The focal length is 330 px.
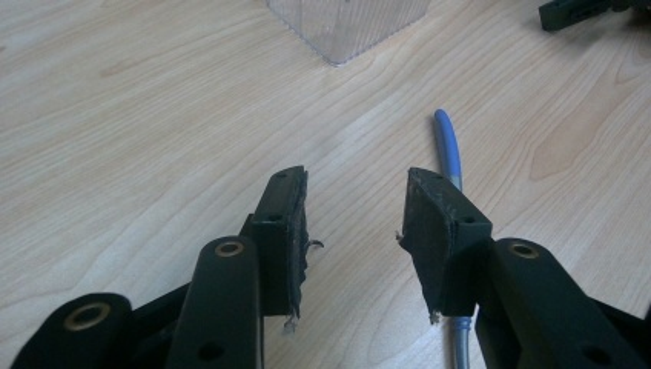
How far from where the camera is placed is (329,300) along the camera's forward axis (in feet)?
0.535

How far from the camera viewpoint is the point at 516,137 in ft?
0.718

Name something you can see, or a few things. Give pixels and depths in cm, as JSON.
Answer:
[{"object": "toothbrush handle", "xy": [449, 151], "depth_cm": 19.7}]

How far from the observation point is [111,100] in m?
0.198

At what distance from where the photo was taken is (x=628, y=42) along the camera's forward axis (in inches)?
10.84

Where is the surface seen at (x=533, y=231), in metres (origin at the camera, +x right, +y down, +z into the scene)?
(0.120, 0.027, 0.191)

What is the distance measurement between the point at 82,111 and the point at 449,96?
230 millimetres

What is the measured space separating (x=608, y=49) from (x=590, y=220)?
0.165 metres

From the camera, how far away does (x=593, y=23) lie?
0.920 ft

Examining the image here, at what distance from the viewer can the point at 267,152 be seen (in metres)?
0.194

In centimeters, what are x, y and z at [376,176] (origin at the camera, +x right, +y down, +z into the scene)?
(3.0, -0.5, 19.5)

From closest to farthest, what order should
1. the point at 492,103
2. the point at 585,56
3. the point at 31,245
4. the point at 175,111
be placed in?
the point at 31,245 < the point at 175,111 < the point at 492,103 < the point at 585,56

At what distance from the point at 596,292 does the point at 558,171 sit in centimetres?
7.4

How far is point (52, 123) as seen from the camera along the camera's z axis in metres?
0.187

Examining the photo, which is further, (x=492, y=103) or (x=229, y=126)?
(x=492, y=103)

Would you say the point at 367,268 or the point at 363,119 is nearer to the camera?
the point at 367,268

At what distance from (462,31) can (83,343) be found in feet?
0.952

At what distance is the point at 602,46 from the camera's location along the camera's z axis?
0.882ft
